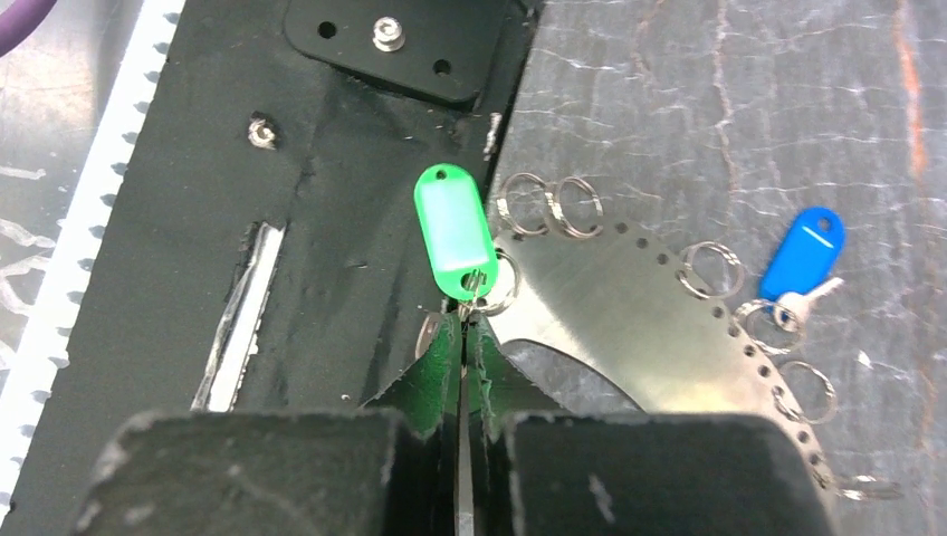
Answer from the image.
Checking: how far is the silver key at (797, 302) from my camera right now, in centimeters? 18.5
Any idea how wide the blue tag at (813, 242) is, in centimeters? 2.3
Work out how far the blue tag at (813, 242) is from the camera's viewpoint. Report lengths in centimeters. 18.6
What's the camera depth reading for the green tag at (461, 254), in centimeters? 14.2
